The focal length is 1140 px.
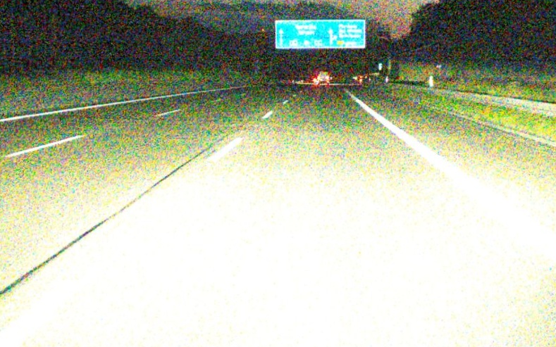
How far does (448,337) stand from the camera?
6.72m

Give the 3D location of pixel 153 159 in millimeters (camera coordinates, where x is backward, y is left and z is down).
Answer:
(-19129, 2066, -229)

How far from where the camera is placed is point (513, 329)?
693 cm

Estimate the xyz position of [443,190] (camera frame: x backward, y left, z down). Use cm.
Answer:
(-1493, -218, 21)

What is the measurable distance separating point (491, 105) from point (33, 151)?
19.2 metres

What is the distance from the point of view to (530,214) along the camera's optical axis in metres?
12.5

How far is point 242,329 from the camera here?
22.6ft

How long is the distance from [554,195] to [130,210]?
552 cm

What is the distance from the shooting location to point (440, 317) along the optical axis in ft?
23.7

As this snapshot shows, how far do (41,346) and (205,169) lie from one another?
11.2 metres

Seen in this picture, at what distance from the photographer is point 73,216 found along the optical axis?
1196 cm

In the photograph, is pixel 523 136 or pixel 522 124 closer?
pixel 523 136

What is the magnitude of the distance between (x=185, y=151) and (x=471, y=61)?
42.8m

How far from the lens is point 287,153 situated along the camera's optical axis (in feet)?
70.1

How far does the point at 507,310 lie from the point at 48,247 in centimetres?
419

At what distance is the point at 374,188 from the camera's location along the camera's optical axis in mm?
15127

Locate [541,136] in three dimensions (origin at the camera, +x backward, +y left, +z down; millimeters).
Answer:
(-26501, -6196, -822)

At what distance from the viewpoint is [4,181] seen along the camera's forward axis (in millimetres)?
15433

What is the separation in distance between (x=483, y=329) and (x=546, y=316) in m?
0.62
